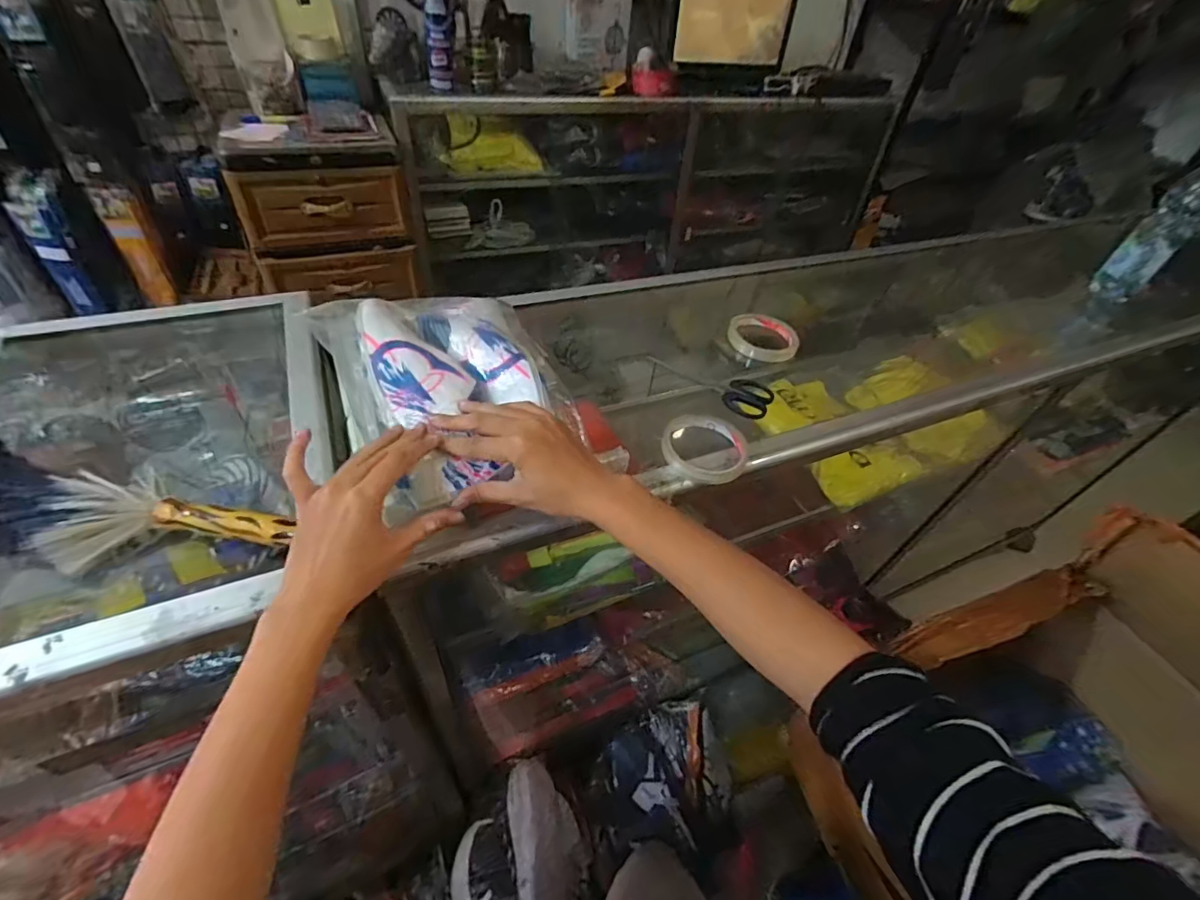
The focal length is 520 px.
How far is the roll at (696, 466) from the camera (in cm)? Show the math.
Edge pixels: (661, 449), (747, 449)
Real size ≈ 8.9 cm
Size in pixels = 747 - 661 = 86 px
Depth = focal length * real size / size in pixels = 520 * 8.9 / 86 = 53.8 cm
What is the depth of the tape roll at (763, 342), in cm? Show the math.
Edge pixels: (726, 335), (800, 344)
Real size ≈ 10.1 cm
Size in pixels = sqrt((800 - 726)^2 + (344 - 335)^2) = 75 px
Depth = focal length * real size / size in pixels = 520 * 10.1 / 75 = 70.0 cm
